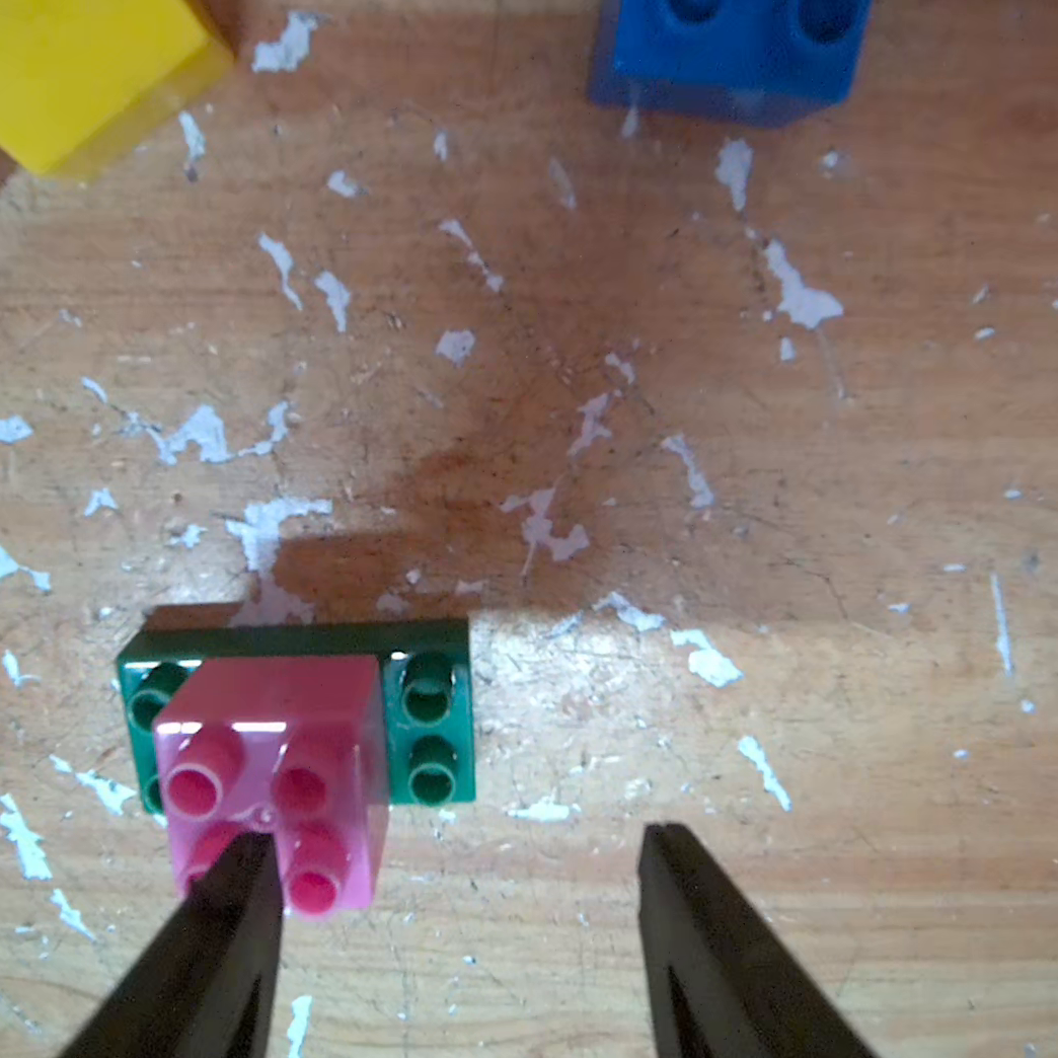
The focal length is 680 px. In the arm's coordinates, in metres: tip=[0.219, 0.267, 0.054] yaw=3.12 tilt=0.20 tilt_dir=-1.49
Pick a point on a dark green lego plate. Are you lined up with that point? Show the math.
Dark green lego plate: pixel (423, 655)
Spot straight below the gripper: (466, 737)
Gap right in the picture ≈ -0.007 m
Gap up in the picture ≈ 0.014 m
Picture right, in the arm's axes = (cos(yaw), sin(yaw)) = (cos(3.12), sin(3.12)) = (-1.000, 0.022)
Picture up, in the arm's axes = (-sin(yaw), cos(yaw)) = (-0.022, -1.000)
Move = gap right × picture right + gap up × picture up = -0.007 × (-1.000, 0.022) + 0.014 × (-0.022, -1.000) = (0.007, -0.014) m
Target = tip + move = (0.219, 0.267) + (0.007, -0.014) = (0.226, 0.253) m
Distance to move = √(0.007² + (-0.014)²) = 0.016 m
Lined up (within 0.02 m)? 0.016 < 0.02, so yes
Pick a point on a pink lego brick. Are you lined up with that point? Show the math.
Pink lego brick: pixel (274, 727)
Spot straight below the gripper: (466, 737)
Gap right in the picture ≈ -0.028 m
Gap up in the picture ≈ 0.013 m
Picture right, in the arm's axes = (cos(yaw), sin(yaw)) = (cos(3.12), sin(3.12)) = (-1.000, 0.022)
Picture up, in the arm's axes = (-sin(yaw), cos(yaw)) = (-0.022, -1.000)
Move = gap right × picture right + gap up × picture up = -0.028 × (-1.000, 0.022) + 0.013 × (-0.022, -1.000) = (0.028, -0.014) m
Target = tip + move = (0.219, 0.267) + (0.028, -0.014) = (0.247, 0.253) m
Distance to move = √(0.028² + (-0.014)²) = 0.031 m
Lined up (within 0.02 m)? 0.031 ≥ 0.02, so no
